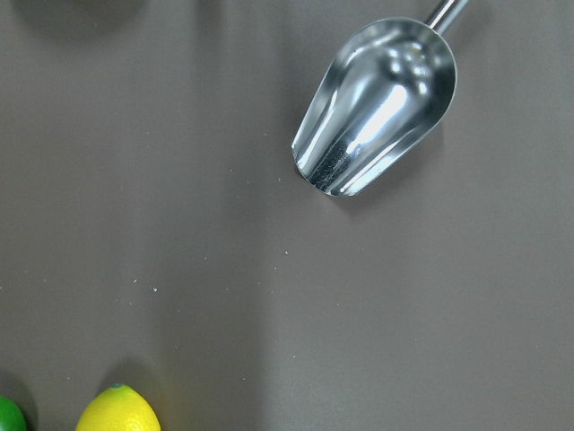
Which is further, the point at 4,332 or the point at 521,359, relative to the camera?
the point at 4,332

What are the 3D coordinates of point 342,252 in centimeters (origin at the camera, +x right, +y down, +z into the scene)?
(4.6, 3.3, 35.3)

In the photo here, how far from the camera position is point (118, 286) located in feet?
1.190

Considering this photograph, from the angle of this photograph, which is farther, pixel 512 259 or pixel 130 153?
pixel 130 153

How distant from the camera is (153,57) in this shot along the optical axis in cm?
37.7

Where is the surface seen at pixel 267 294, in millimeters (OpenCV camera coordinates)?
(-17, 69, 354)

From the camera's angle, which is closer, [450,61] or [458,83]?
[450,61]

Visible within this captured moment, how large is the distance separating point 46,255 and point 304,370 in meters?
0.249

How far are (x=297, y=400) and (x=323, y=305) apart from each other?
3.19 inches

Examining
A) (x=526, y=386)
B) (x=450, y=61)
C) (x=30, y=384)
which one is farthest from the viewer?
(x=30, y=384)

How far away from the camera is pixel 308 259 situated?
35.4 cm

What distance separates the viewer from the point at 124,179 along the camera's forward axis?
0.369 m

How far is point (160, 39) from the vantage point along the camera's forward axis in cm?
37.7

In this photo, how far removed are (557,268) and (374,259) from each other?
5.88 inches

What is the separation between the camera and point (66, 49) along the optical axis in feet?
1.254

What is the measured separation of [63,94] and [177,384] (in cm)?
27.9

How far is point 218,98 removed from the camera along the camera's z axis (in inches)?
14.56

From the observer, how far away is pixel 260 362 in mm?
351

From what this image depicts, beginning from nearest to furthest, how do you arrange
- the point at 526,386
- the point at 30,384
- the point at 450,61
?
the point at 450,61 → the point at 526,386 → the point at 30,384

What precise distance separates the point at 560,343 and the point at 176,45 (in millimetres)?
416

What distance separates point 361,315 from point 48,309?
0.273 meters

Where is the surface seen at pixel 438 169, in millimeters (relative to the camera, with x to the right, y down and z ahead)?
(128, -38, 353)

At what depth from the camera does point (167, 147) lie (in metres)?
0.369
